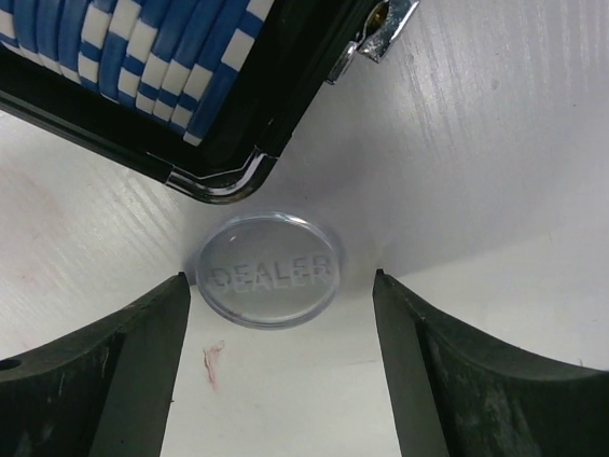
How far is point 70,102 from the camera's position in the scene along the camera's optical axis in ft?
0.274

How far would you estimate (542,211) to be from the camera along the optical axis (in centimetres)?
14.1

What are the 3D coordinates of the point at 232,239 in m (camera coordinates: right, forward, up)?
(-0.024, 0.143, -0.004)

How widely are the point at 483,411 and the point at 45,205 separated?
13.6 centimetres

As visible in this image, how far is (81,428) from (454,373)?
6.7cm

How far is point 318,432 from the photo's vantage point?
209 mm

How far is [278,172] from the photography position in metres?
0.130

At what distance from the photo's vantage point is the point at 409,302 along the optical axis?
11.3 centimetres

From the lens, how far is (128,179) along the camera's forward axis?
0.427ft

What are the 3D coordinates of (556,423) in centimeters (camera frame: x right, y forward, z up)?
(3.0, 5.0, -2.3)

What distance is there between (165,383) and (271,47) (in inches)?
3.73

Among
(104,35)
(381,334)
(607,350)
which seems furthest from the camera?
(607,350)

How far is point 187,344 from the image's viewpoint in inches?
6.76

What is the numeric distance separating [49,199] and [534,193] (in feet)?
0.512

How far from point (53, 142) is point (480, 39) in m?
0.123

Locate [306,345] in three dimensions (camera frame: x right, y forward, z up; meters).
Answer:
(0.001, 0.174, -0.048)

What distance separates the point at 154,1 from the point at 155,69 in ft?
0.033

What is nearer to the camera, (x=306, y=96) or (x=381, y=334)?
(x=306, y=96)

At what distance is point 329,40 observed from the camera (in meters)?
0.076

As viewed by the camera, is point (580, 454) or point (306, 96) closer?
point (580, 454)

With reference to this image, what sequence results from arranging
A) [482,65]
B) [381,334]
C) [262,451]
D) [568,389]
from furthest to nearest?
[262,451], [381,334], [482,65], [568,389]

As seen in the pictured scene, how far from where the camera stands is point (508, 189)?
0.136 m

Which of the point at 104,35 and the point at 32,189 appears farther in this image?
the point at 32,189
